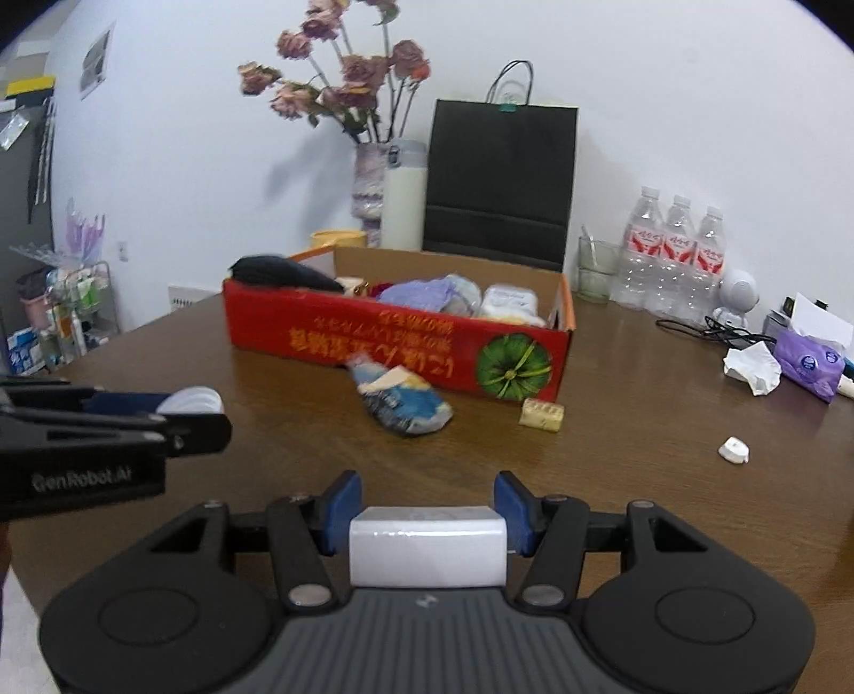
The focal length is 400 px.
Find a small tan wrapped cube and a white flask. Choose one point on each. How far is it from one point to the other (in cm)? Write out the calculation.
Small tan wrapped cube: at (542, 413), depth ≈ 28.7 cm
White flask: at (403, 205), depth ≈ 53.1 cm
Difference in the image plane ≈ 30.6 cm
Depth difference = 53.1 - 28.7 = 24.4 cm
Total distance = sqrt(difference in the image plane^2 + depth difference^2) = sqrt(30.6^2 + 24.4^2) = 39.1 cm
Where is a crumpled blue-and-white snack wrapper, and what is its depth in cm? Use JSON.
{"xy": [401, 401], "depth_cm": 27.5}
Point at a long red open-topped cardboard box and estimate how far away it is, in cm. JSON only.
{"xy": [395, 347], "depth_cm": 31.6}
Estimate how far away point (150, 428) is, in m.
0.116
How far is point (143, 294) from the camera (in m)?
1.237
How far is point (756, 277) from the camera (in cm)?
54.6
